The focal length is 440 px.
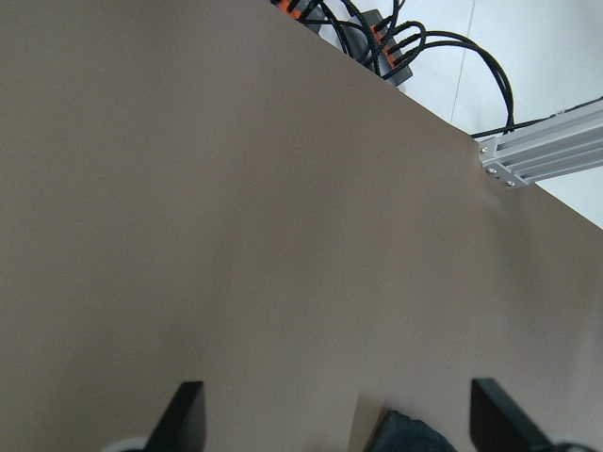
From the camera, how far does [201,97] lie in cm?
33.8

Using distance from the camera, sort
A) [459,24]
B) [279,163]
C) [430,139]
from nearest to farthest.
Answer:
[279,163], [430,139], [459,24]

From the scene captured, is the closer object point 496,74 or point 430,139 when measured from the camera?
point 430,139

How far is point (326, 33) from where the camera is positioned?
1.501 feet

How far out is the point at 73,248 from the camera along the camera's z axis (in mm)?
279

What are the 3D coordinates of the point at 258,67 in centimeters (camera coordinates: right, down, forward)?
(-3.6, -13.4, 36.7)

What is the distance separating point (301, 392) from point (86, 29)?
305mm

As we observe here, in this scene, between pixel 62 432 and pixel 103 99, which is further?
pixel 103 99

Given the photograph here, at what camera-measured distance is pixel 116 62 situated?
309mm

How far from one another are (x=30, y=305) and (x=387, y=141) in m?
0.327

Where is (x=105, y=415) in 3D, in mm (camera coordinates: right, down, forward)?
(-121, 116, 269)

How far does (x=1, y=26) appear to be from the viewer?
0.905ft

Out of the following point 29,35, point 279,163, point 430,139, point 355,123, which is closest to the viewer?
point 29,35

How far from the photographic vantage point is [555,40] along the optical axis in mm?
738

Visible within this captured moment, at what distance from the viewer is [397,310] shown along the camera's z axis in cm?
40.4

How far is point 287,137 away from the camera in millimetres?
375

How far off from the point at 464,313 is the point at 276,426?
229mm

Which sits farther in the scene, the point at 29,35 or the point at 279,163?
the point at 279,163

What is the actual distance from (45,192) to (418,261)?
1.055 ft

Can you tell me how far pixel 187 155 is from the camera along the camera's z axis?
32.7 cm

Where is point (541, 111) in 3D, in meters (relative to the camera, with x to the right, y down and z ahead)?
(0.367, -0.178, 0.670)

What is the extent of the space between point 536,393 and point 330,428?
0.265m

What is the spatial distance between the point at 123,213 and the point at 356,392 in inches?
9.08
